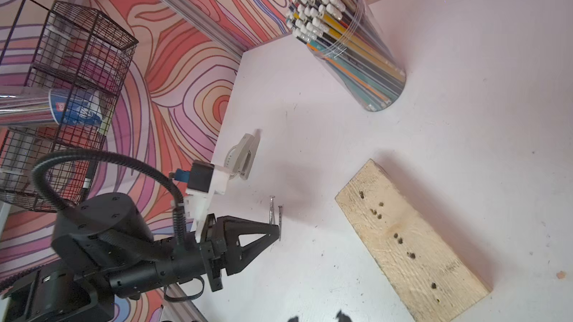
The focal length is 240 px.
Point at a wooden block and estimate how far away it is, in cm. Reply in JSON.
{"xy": [417, 261], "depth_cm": 27.9}
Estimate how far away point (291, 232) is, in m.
0.472
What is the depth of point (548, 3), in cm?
28.9
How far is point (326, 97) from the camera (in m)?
0.495
